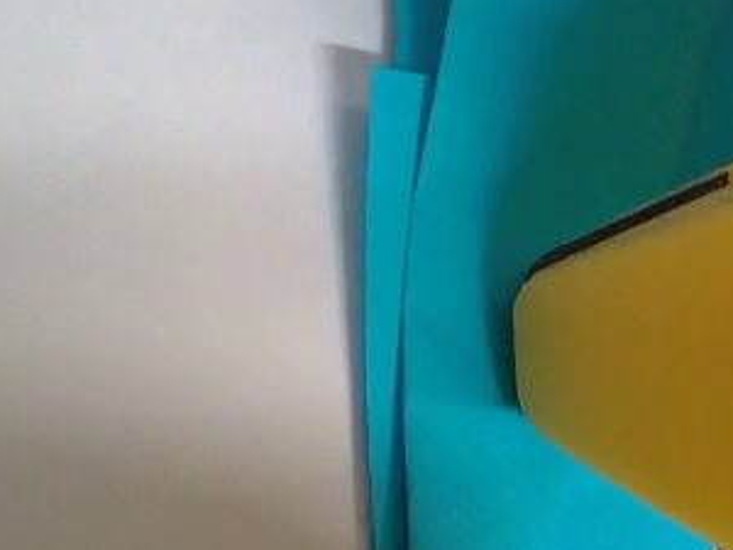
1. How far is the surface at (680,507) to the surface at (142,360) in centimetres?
4.6
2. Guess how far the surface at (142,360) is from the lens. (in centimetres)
8.1
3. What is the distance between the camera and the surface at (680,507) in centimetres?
7.7
